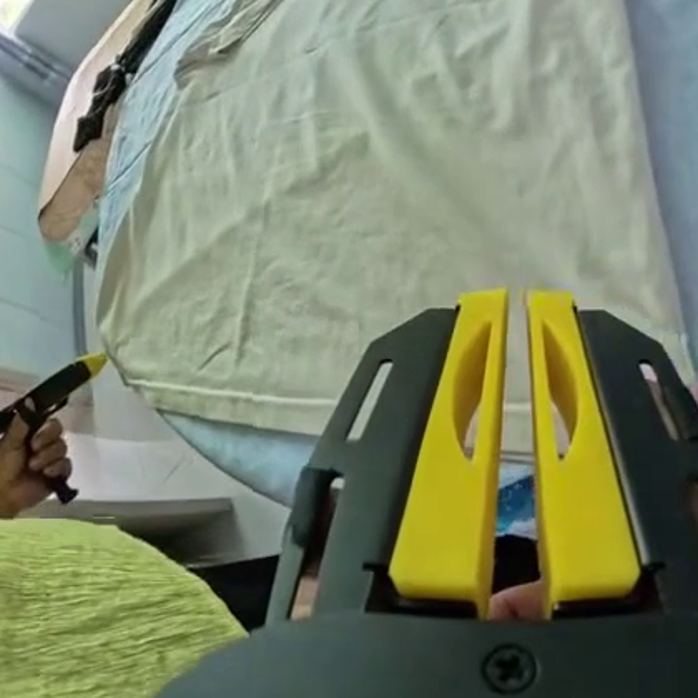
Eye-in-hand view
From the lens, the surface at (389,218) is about 40 centimetres away.
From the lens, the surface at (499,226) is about 33 centimetres away.
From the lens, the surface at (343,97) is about 48 centimetres away.
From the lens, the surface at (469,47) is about 39 centimetres away.
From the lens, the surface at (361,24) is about 51 centimetres away.
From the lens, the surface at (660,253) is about 25 centimetres away.
